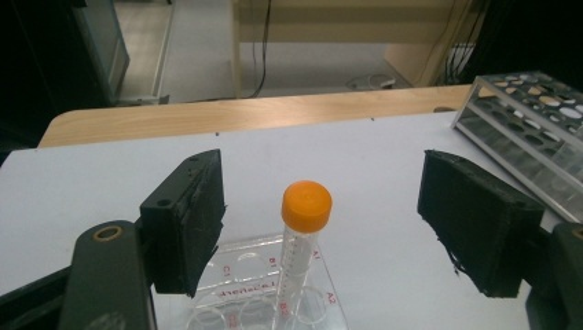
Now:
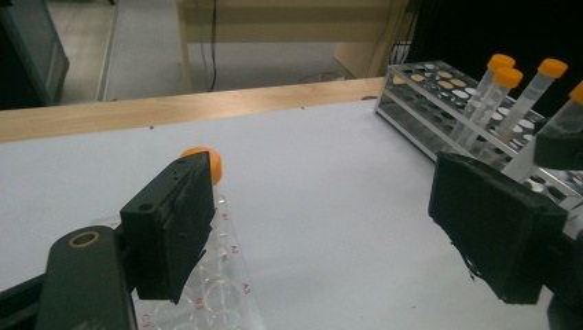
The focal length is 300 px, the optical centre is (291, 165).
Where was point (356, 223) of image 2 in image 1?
[442, 259]
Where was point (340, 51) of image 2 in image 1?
[391, 53]
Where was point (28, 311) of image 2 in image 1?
on the gripper
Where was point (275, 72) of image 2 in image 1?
[323, 72]
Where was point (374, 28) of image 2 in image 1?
[432, 29]
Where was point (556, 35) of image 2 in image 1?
out of view
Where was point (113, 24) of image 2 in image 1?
[169, 22]
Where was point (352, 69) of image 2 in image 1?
[404, 72]
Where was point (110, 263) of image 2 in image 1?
on the gripper
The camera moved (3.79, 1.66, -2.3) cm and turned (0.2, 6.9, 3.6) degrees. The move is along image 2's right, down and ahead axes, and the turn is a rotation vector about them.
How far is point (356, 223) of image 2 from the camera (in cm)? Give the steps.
Match in image 1: (442, 259)
Lens distortion: small
With the camera's turn undone = (442, 259) rotated by (-0.2, -6.9, -3.6) degrees = (404, 247)
Parallax in x = 404 - 356 = 48 px
Pixels from centre = 404 - 291 = 113 px
Depth = (focal length × move right - pixels from centre × move ahead) / parallax = (300 × 3.79 - 113 × (-2.3)) / 48 = (1137 - (-259.9)) / 48 = 1396.9 / 48 = 29.1 cm
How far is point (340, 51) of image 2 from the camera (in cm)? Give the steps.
Match in image 1: (391, 53)
Lens distortion: small
With the camera's turn undone = (391, 53) rotated by (-0.2, -6.9, -3.6) degrees = (345, 53)
Parallax in x = 345 - 340 = 5 px, too small to triangulate
Depth ≈ 219.1 cm
